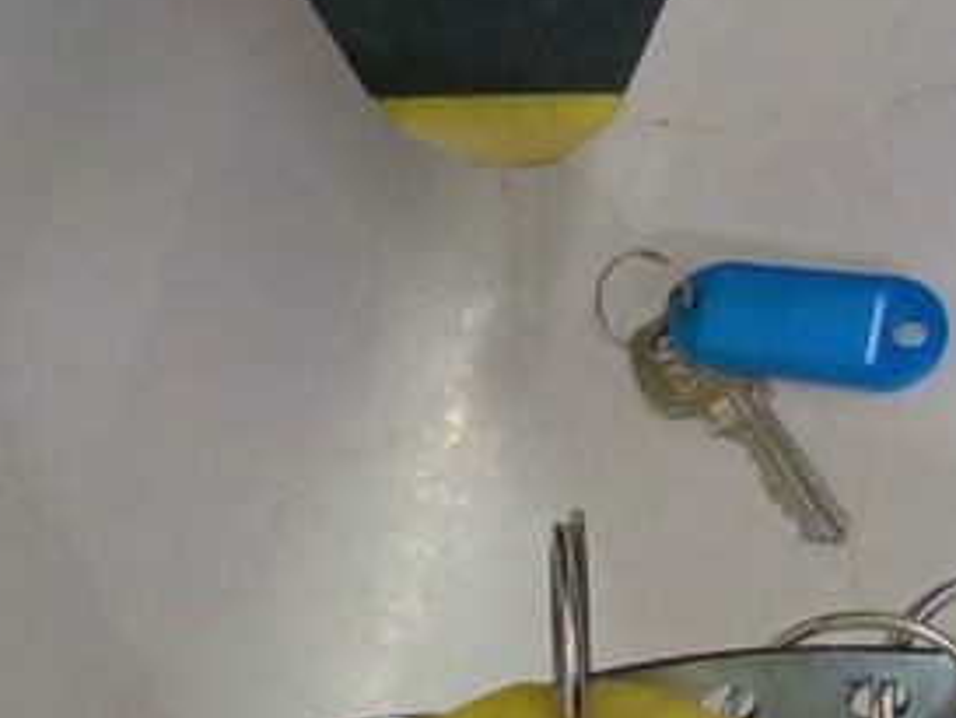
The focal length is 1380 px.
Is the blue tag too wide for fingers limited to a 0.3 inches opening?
yes

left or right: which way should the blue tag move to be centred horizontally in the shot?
left

